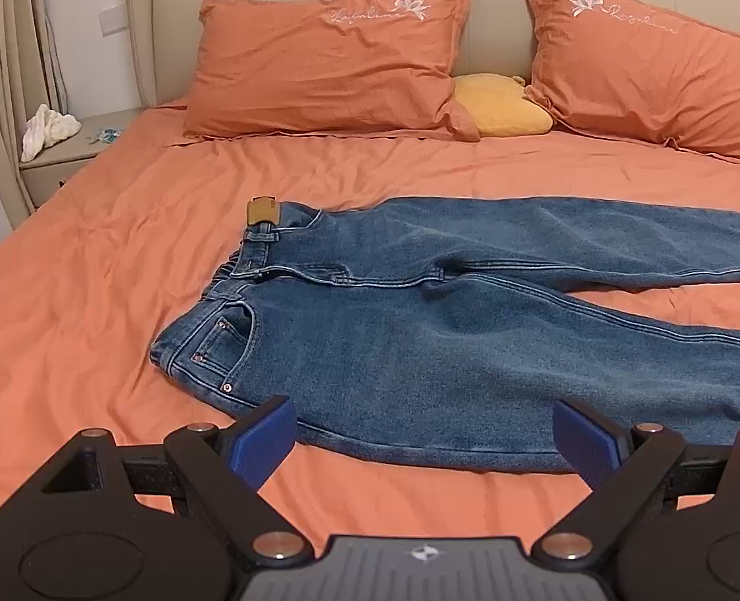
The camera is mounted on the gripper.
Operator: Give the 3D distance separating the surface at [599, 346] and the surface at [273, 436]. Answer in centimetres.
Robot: Roughly 42.8 centimetres.
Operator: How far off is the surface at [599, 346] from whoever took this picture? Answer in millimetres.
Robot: Roughly 460 millimetres.
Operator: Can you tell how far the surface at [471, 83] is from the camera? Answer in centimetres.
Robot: Roughly 98.5 centimetres.
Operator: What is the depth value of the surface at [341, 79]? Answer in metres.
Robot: Roughly 0.904 metres.
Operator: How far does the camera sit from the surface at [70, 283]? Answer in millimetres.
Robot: Roughly 613 millimetres.
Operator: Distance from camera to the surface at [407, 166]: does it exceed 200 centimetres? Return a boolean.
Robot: False
